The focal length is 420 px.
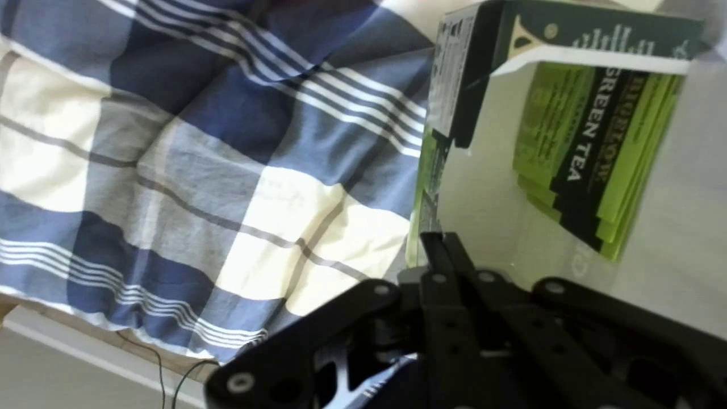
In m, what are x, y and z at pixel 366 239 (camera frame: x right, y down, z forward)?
(0.000, 0.029, 0.381)

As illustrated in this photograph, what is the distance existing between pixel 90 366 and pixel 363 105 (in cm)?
177.6

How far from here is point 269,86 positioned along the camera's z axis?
1.029 feet

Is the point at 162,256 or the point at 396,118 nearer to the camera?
the point at 396,118

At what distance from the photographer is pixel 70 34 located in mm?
308

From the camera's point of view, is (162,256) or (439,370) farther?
(162,256)

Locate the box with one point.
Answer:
(454, 74)

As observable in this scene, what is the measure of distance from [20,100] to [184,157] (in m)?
0.140

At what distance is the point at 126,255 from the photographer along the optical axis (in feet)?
1.371

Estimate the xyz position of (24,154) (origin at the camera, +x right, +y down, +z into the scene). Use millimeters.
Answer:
(-295, -46, 361)

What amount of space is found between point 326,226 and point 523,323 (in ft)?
0.947

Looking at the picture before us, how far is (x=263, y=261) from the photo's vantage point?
0.397 meters

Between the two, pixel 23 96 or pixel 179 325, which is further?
pixel 179 325

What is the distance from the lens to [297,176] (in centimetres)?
34.7

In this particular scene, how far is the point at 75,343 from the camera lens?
5.229 feet

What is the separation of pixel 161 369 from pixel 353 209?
163.7cm

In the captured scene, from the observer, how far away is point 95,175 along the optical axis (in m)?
0.371

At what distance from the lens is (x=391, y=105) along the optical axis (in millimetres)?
313
